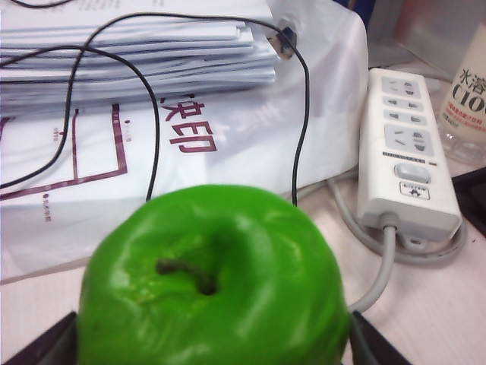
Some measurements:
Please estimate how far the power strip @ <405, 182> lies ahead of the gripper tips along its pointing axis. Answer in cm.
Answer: about 13.4 cm
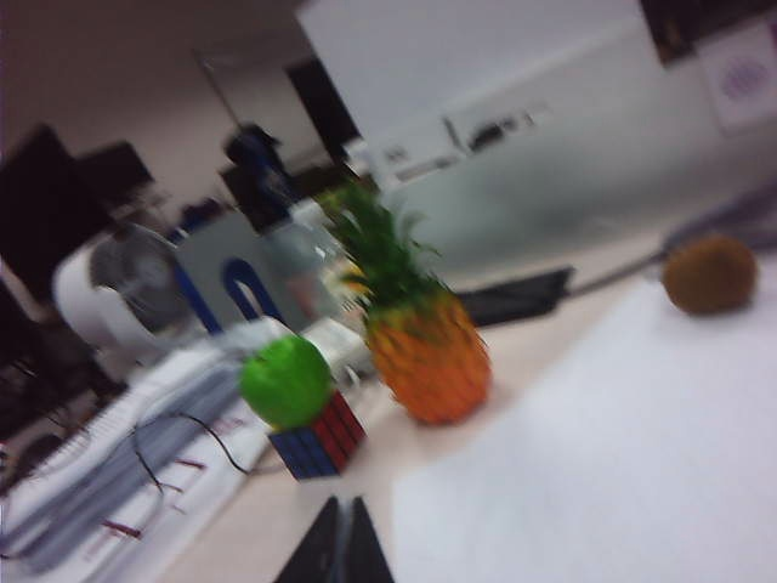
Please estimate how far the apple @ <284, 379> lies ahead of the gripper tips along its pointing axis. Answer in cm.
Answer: about 30.4 cm
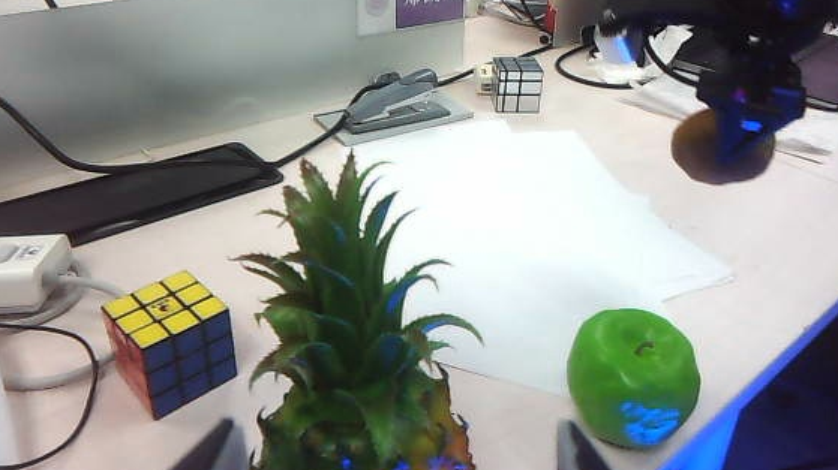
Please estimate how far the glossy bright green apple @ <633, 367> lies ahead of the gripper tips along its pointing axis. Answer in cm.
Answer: about 23.0 cm
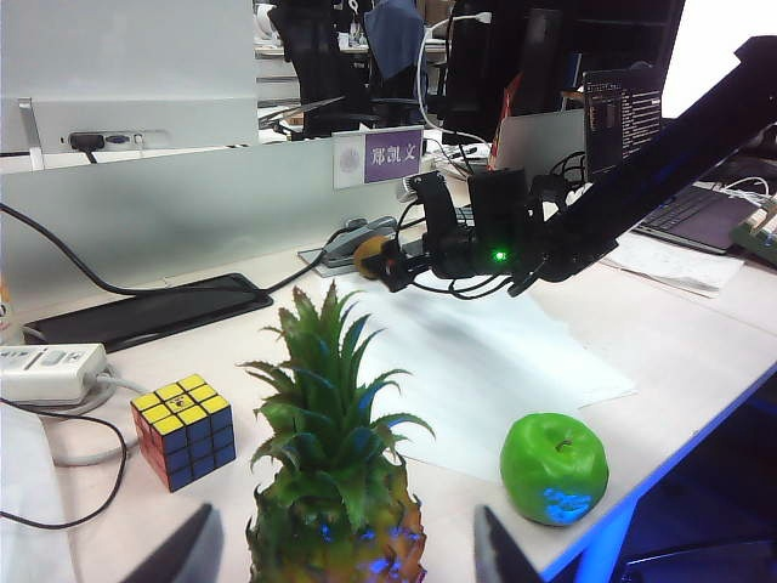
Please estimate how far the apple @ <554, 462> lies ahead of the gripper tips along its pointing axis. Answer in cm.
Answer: about 23.0 cm
